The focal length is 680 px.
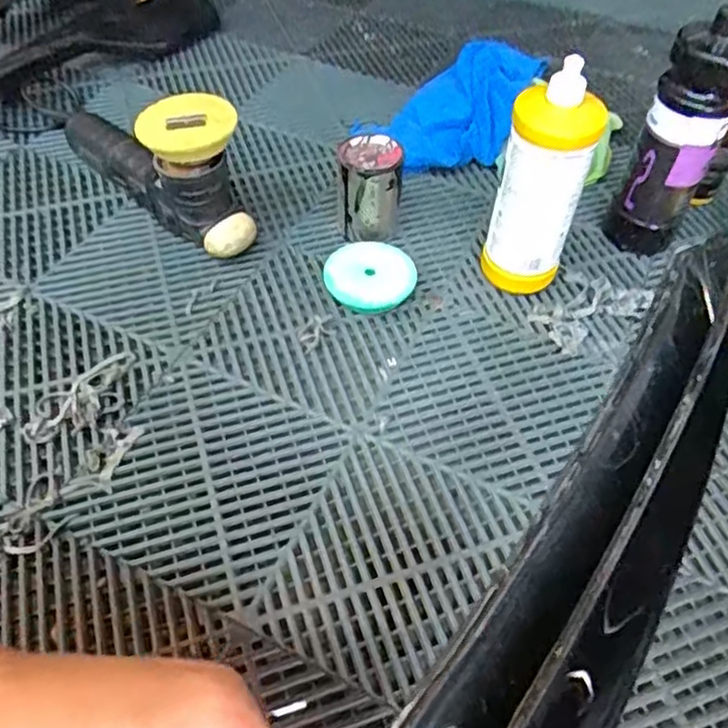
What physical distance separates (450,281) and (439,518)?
28.7cm

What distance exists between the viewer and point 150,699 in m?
0.22

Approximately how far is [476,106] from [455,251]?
0.746 ft

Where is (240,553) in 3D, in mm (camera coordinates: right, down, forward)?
(-100, 154, 547)

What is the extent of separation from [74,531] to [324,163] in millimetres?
564

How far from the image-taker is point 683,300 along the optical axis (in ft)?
1.17

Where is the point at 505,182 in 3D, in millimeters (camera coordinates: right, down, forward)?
(138, -177, 660)

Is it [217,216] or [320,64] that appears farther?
[320,64]

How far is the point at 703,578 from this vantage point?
21.38 inches

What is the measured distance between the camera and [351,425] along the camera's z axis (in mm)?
629

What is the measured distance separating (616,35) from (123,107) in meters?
0.85

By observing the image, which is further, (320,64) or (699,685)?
(320,64)

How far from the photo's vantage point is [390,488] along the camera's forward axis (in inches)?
23.40

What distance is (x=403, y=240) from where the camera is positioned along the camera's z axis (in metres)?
0.80

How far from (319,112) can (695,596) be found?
78.8 centimetres

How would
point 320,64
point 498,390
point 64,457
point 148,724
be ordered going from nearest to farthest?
point 148,724
point 64,457
point 498,390
point 320,64

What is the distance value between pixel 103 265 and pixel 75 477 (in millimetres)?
271

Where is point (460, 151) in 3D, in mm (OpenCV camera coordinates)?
(126, -277, 878)

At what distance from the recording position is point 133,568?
534mm

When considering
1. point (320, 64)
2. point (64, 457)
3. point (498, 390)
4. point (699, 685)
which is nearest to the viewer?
point (699, 685)

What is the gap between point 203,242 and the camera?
73.8 centimetres

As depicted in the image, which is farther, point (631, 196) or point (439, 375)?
point (631, 196)

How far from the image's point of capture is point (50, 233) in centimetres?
77.7
